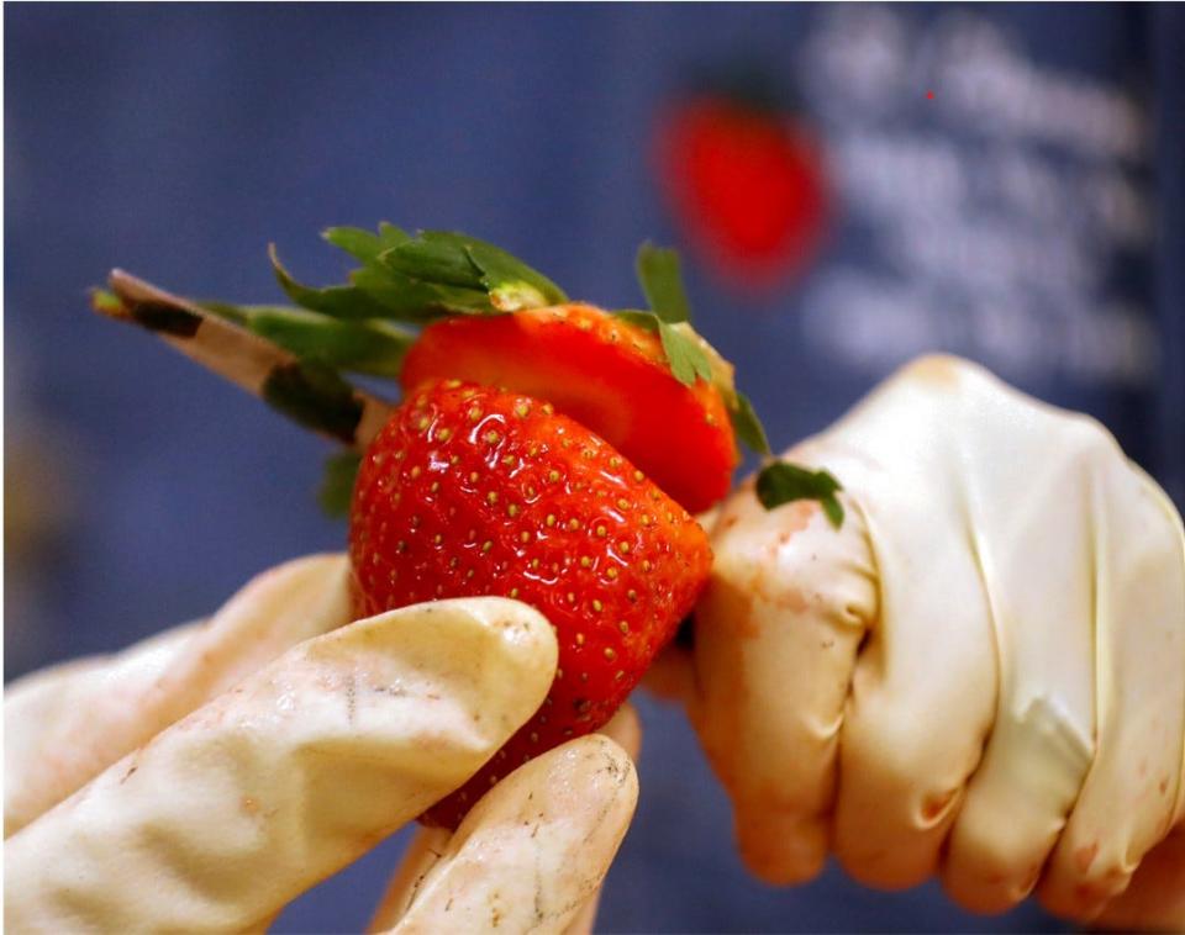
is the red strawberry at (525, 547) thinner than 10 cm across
yes
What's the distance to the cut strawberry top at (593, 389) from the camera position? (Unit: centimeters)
From the lens, the cut strawberry top at (593, 389) is about 24.2 cm away.
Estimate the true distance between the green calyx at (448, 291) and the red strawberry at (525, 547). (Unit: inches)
Measured point to point, the green calyx at (448, 291) and the red strawberry at (525, 547) are 1.5 in apart.
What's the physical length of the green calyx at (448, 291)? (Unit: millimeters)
In real life, the green calyx at (448, 291) is about 73 mm long.
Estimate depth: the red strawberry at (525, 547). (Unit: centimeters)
The red strawberry at (525, 547) is at a depth of 22.9 cm.
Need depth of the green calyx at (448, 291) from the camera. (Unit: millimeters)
The camera is separated from the green calyx at (448, 291) by 243 mm.
